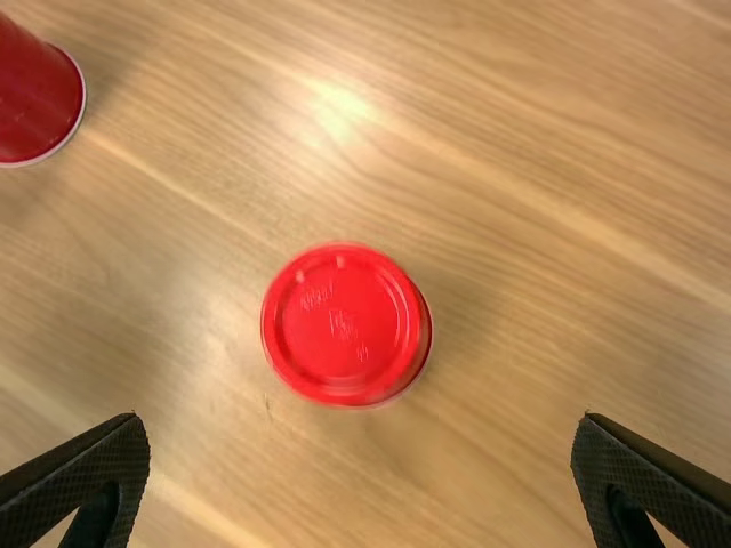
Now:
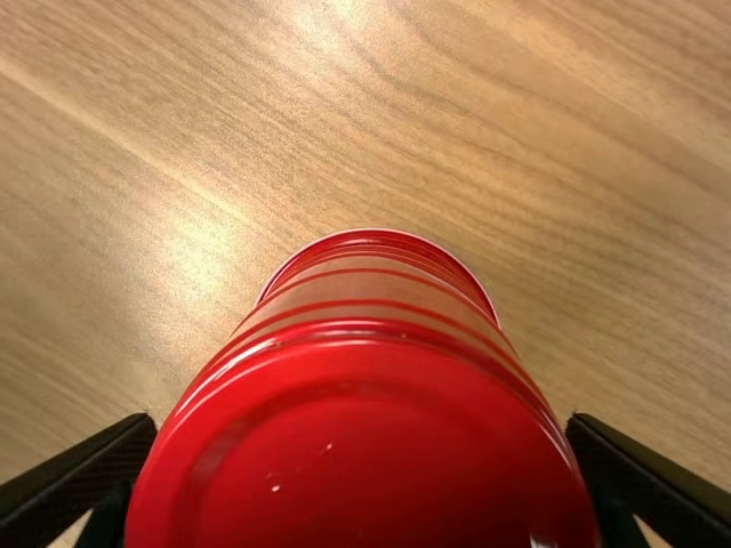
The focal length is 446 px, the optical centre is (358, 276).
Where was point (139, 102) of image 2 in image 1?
[221, 186]
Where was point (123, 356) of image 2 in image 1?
[201, 334]
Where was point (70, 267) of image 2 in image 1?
[172, 280]
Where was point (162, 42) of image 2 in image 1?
[236, 155]
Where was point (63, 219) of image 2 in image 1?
[171, 252]
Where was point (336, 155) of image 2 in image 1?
[332, 214]
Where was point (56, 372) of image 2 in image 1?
[158, 345]
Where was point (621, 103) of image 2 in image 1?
[490, 183]
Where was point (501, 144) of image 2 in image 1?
[425, 206]
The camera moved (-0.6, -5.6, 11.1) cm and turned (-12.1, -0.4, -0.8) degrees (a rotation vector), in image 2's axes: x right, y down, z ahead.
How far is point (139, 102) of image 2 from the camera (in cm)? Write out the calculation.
Match in image 1: (221, 186)
Lens distortion: small
Corrected for the turn = (221, 186) rotated by (12.1, 0.4, 0.8) degrees = (217, 80)
Disparity in x = 217 - 139 = 78 px
Pixels from centre = 217 - 358 = -141 px
Depth = (focal length * move right - pixels from centre * move ahead) / disparity = (446 * (-0.6) - (-141) * 11.1) / 78 = (-267.6 - (-1565.1)) / 78 = 1297.5 / 78 = 16.6 cm
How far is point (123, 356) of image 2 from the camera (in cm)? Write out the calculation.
Match in image 1: (201, 334)
Lens distortion: small
Corrected for the turn = (201, 334) rotated by (12.1, 0.4, 0.8) degrees = (205, 237)
Disparity in y = 237 - 356 = -119 px
Pixels from centre = 237 - 276 = -39 px
Depth = (focal length * move down - pixels from centre * move ahead) / disparity = (446 * (-5.6) - (-39) * 11.1) / (-119) = (-2497.6 - (-432.9)) / (-119) = -2064.7 / (-119) = 17.4 cm
